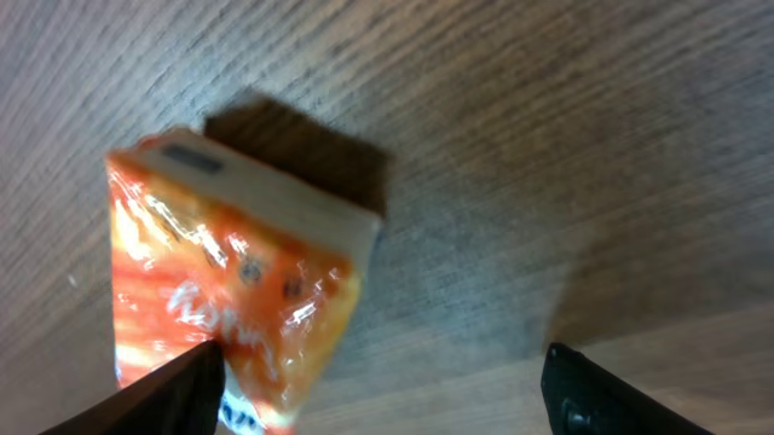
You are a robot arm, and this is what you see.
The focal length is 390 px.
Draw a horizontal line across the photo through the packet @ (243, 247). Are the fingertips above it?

no

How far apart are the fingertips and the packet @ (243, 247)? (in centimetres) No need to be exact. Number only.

5

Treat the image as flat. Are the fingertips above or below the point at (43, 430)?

above

